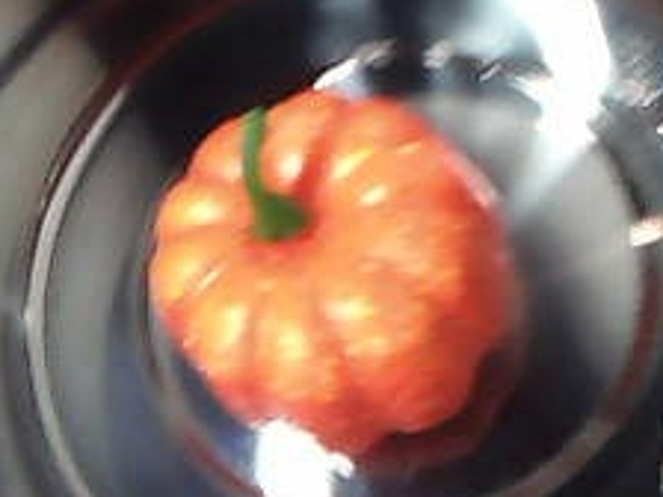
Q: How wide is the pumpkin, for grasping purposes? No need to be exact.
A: 81 millimeters
